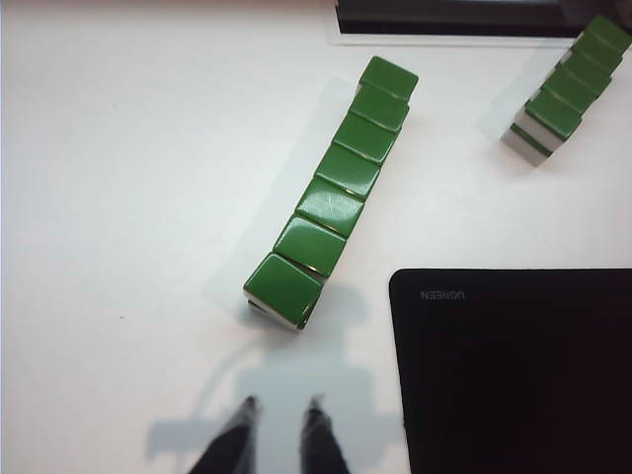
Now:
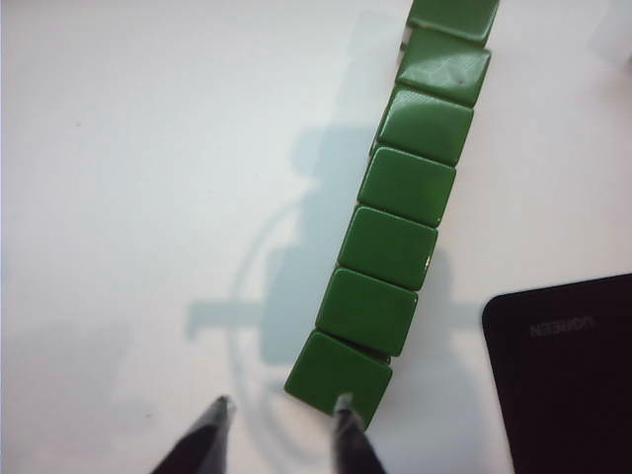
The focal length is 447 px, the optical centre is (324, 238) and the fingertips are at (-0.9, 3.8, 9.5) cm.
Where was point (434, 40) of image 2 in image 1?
[375, 93]
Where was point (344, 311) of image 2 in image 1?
[294, 242]
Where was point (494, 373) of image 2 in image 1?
[393, 323]
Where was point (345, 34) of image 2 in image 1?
[316, 88]
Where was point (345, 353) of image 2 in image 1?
[291, 270]
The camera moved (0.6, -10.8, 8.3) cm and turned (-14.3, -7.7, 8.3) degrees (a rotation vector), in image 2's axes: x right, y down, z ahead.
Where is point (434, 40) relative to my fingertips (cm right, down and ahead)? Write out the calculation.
Same point in image 1: (375, 93)
Lens distortion: small
Corrected for the turn = (375, 93) rotated by (14.3, 7.7, -8.3) degrees = (414, -61)
Parallax in y = -61 - 40 = -101 px
Pixels from centre = -61 - 238 = -299 px
Depth = (focal length * move down - pixels from centre * move ahead) / parallax = (447 * (-10.8) - (-299) * 8.3) / (-101) = (-4827.6 - (-2481.7)) / (-101) = -2345.9 / (-101) = 23.2 cm
Right of the camera = (x - centre x) * depth / focal length = (434 - 324) * 23.2 / 447 = 5.7 cm
Down from the camera = (y - centre y) * depth / focal length = (40 - 238) * 23.2 / 447 = -10.3 cm
Offset = (right, down, depth) - fingertips = (5.7, -10.3, 23.2) - (-0.9, 3.8, 9.5) = (6.6, -14.1, 13.7) cm
Is that point where the fingertips would close? no
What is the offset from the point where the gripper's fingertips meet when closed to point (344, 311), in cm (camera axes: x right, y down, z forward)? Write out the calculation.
Same point in image 1: (294, 242)
Lens distortion: small
Corrected for the turn = (294, 242) rotated by (14.3, 7.7, -8.3) degrees = (347, 129)
Parallax in y = 129 - 311 = -182 px
Pixels from centre = 129 - 238 = -109 px
Depth = (focal length * move down - pixels from centre * move ahead) / parallax = (447 * (-10.8) - (-109) * 8.3) / (-182) = (-4827.6 - (-904.7)) / (-182) = -3922.9 / (-182) = 21.6 cm
Right of the camera = (x - centre x) * depth / focal length = (344 - 324) * 21.6 / 447 = 1.0 cm
Down from the camera = (y - centre y) * depth / focal length = (311 - 238) * 21.6 / 447 = 3.5 cm
Offset = (right, down, depth) - fingertips = (1.0, 3.5, 21.6) - (-0.9, 3.8, 9.5) = (1.9, -0.3, 12.1) cm
Is that point where the fingertips would close? no
